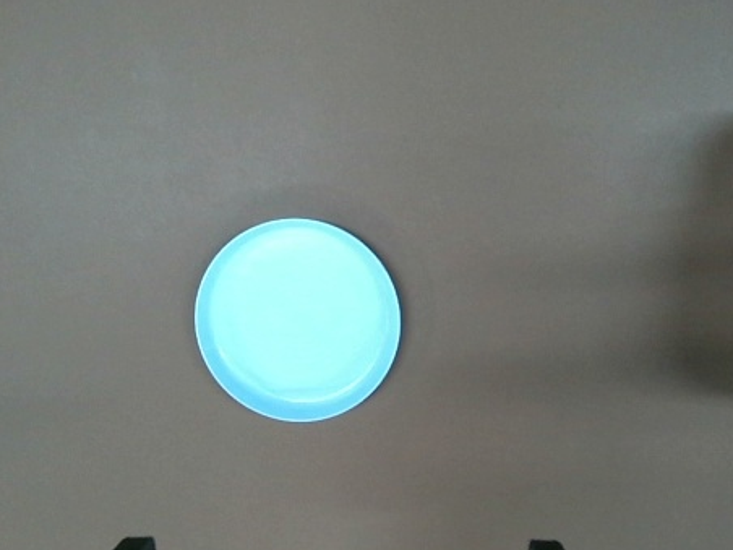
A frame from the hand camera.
**Question:** Give me the width of the blue plate, please. In metres, please.
**Answer:** 0.187

**Question:** For this image, determine the depth of the blue plate. In metres, please.
**Answer:** 0.582

